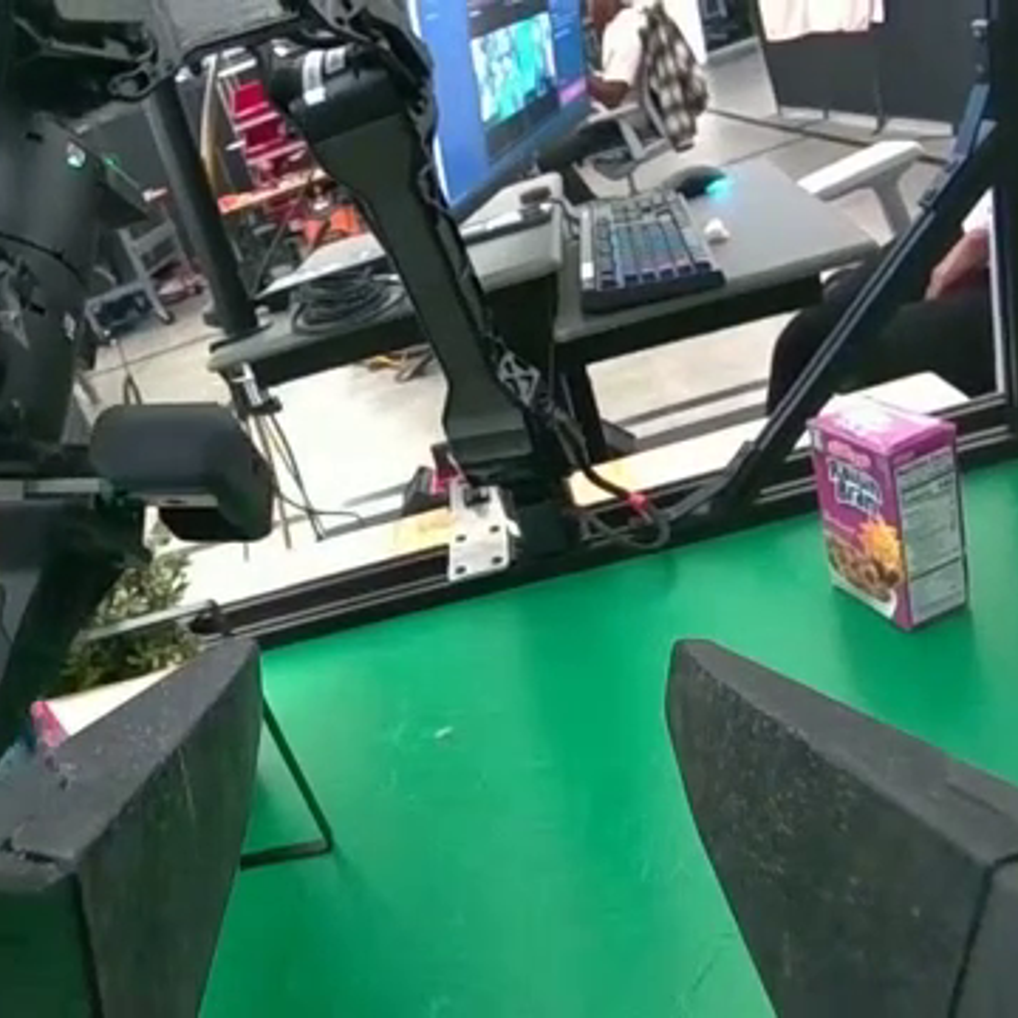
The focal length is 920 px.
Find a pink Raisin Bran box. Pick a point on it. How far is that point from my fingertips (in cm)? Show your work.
Where the fingertips would meet: pixel (469, 677), depth ≈ 11.0 cm
Pink Raisin Bran box: pixel (880, 448), depth ≈ 49.5 cm
Ahead = object depth - fingertip depth = 49.5 - 11.0 = 38.5 cm
Right of the fingertips ≈ 26.0 cm
Down from the fingertips ≈ -5.7 cm
Distance = √(ahead² + right² + down²) = √(38.5² + 26.0² + (-5.7)²) = 46.8 cm
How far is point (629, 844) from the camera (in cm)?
47.3
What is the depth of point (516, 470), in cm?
68.5
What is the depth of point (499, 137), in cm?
108.0
